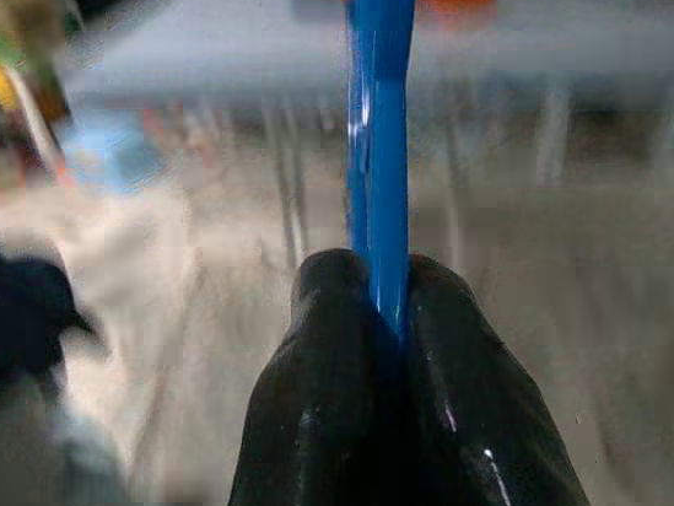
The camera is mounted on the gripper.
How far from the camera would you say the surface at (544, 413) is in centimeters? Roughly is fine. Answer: Close to 6 cm.
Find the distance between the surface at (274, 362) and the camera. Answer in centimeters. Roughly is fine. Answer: Roughly 7 cm from the viewpoint.
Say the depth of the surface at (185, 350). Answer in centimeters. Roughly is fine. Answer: It's 115 cm away.
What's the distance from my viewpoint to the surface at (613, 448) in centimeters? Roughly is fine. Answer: Around 93 cm.
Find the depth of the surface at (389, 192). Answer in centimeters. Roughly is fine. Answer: Looks like 8 cm.
